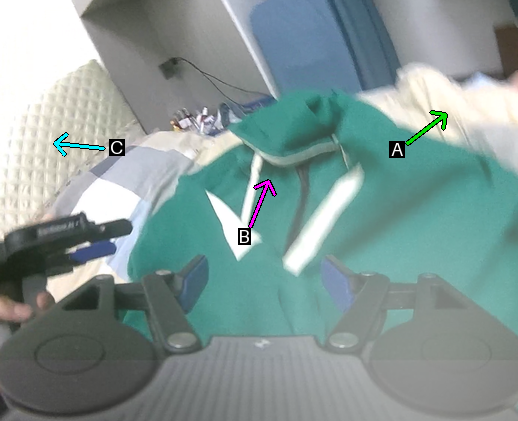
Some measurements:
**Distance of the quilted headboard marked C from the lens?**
~30.4 inches

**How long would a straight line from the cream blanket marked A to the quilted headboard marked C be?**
~43.6 inches

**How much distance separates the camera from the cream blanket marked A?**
~12.9 inches

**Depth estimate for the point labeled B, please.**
~17.0 inches

